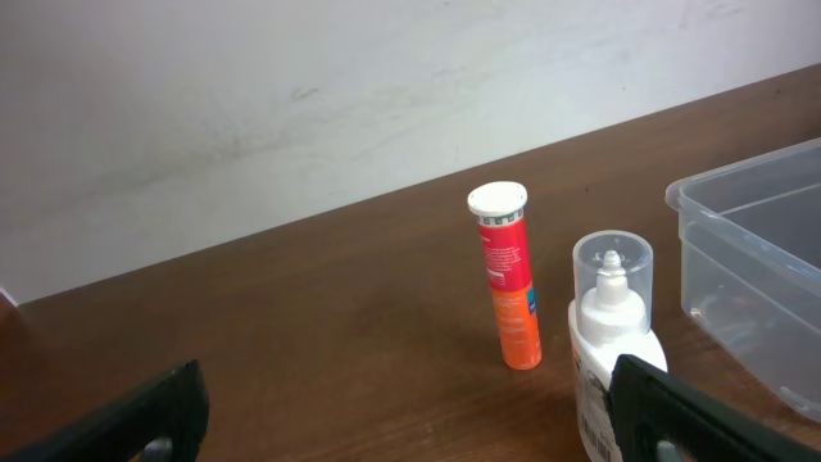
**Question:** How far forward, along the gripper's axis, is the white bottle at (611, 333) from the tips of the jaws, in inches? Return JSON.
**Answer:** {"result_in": 3}

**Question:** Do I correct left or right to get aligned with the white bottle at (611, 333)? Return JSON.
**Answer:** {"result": "right"}

